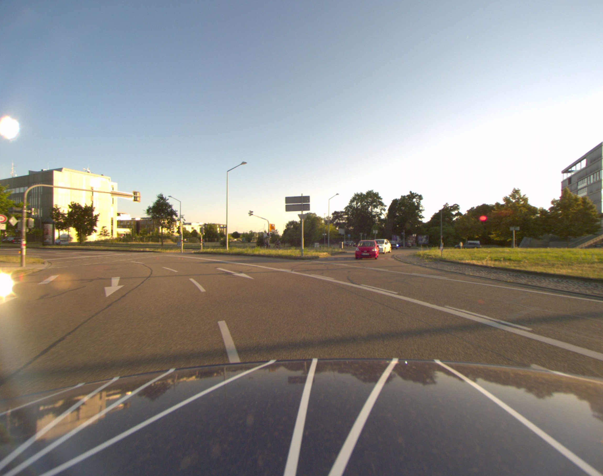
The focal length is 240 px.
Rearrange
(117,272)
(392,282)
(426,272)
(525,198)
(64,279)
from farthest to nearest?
(525,198)
(117,272)
(64,279)
(426,272)
(392,282)

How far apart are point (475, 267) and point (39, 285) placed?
61.3 ft

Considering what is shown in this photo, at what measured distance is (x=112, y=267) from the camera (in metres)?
15.9

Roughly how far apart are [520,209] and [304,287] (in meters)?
61.0

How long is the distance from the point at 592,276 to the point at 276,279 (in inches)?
449

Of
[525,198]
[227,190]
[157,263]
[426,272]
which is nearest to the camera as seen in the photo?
[426,272]

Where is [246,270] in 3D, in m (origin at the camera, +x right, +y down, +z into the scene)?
(-2.91, 1.77, 13.11)

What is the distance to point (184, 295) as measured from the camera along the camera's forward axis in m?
7.43

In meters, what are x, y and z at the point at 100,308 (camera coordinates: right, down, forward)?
(-5.01, 1.78, 6.30)

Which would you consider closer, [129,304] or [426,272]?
[129,304]

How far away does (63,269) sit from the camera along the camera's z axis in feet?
51.1

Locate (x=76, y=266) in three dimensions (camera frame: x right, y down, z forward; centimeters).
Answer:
(-1529, 194, 1728)

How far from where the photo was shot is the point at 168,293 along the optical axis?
7.88 metres

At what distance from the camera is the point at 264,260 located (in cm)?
1860

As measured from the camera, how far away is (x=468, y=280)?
8445mm

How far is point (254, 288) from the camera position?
8.18 m

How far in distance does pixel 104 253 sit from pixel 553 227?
76.8m

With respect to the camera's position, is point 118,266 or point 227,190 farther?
point 227,190

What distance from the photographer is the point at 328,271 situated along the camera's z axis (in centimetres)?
1174

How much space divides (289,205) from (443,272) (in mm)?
12176

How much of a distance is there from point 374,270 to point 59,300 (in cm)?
1151

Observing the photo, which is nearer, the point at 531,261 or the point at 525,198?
the point at 531,261

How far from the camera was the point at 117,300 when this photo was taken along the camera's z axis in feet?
23.5
